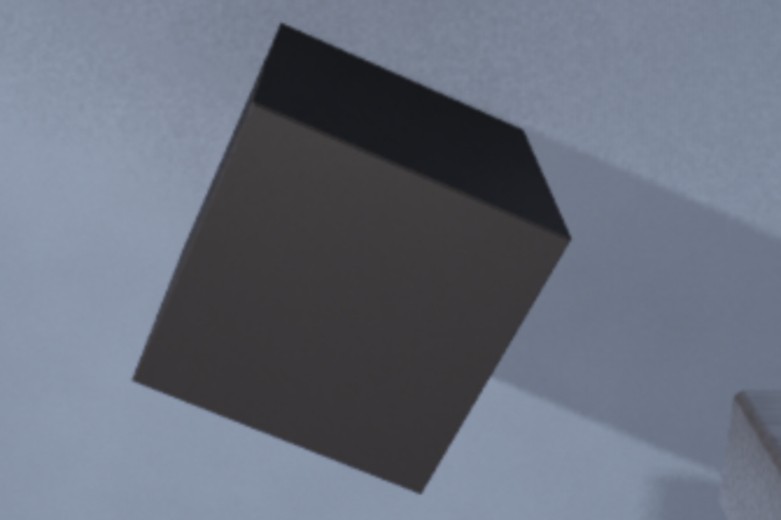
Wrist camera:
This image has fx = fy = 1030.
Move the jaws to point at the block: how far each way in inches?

Right 0.1 in, then up 0.7 in.

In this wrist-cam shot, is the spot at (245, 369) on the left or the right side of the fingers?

Left.

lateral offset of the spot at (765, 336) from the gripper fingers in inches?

Right 3.0 in.

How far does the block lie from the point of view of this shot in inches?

5.1 in.

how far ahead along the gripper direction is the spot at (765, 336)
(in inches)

2.3 in.

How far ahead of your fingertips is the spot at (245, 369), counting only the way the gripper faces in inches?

0.6 in.

